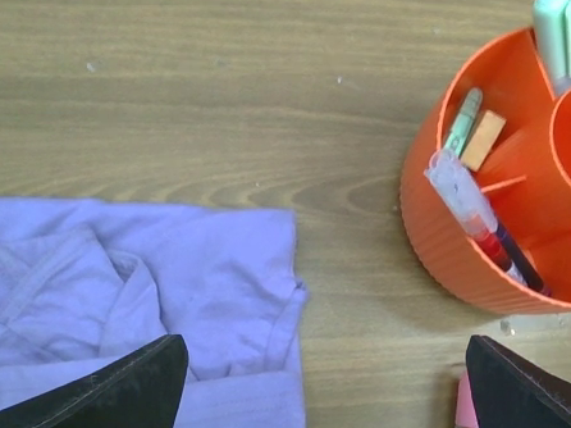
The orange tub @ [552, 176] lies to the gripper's right.
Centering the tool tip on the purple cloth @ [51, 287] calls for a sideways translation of fifteen centimetres to the left.
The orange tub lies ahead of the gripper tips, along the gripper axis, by ten centimetres.
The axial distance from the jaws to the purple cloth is nine centimetres.
